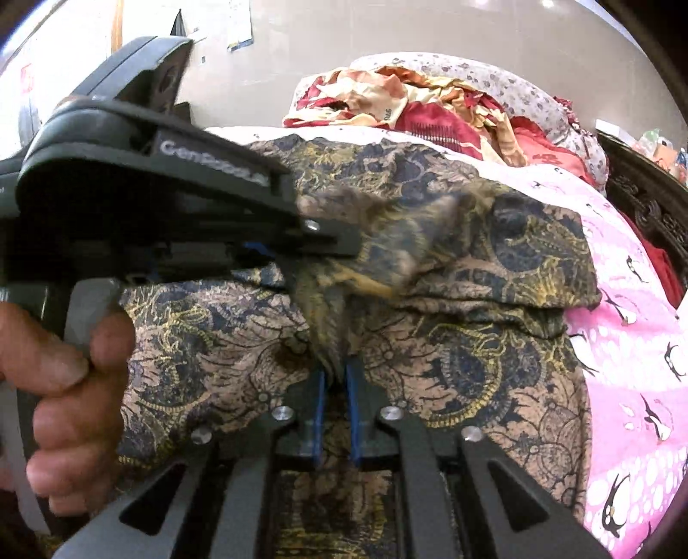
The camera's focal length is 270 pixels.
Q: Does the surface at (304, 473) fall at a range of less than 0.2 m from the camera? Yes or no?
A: yes
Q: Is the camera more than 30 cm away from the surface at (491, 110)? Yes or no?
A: yes
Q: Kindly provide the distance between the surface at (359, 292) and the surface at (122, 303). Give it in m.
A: approximately 0.210 m
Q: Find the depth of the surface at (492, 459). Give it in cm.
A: approximately 5.1 cm
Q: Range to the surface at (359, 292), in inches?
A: approximately 5.3 in
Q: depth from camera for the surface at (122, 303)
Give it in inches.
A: approximately 7.3 in
